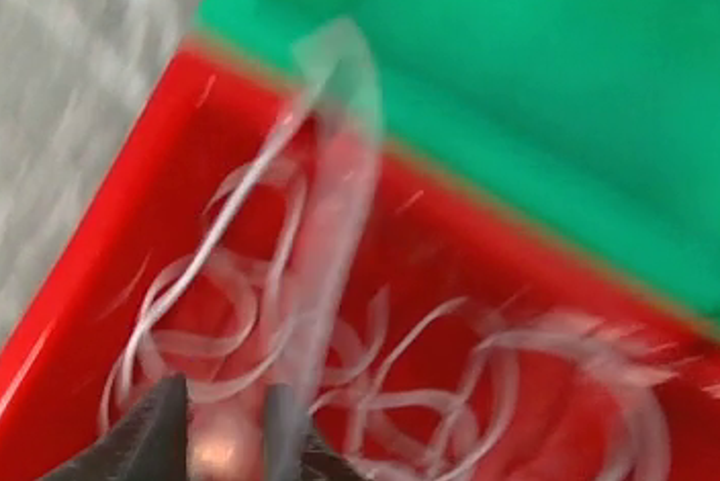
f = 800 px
Prompt: Can the camera see the red tray right now? Return a boolean.
Response: True

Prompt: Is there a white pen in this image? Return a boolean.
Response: False

